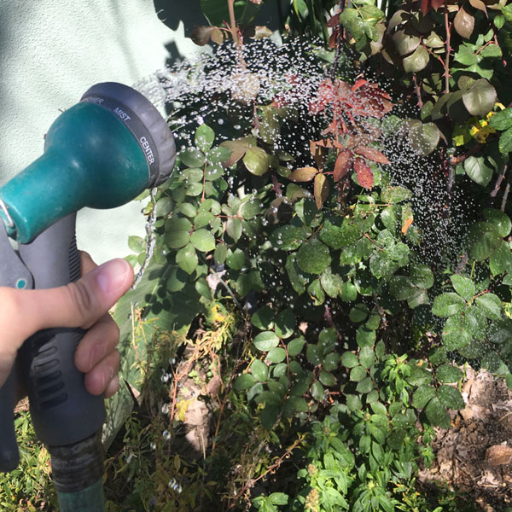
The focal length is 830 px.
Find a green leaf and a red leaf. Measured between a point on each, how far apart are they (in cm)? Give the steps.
Green leaf: at (313, 257), depth: about 90.9 cm
Red leaf: at (371, 154), depth: about 91.7 cm
Difference in the image plane: about 13.0 cm
Depth difference = 91.7 - 90.9 = 0.8 cm
Total distance = sqrt(difference in the image plane^2 + depth difference^2) = sqrt(13.0^2 + 0.8^2) = 13.0 cm
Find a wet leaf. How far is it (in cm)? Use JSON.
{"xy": [480, 97], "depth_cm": 93.6}
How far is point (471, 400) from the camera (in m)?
1.182
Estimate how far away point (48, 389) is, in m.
0.724
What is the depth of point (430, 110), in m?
1.034
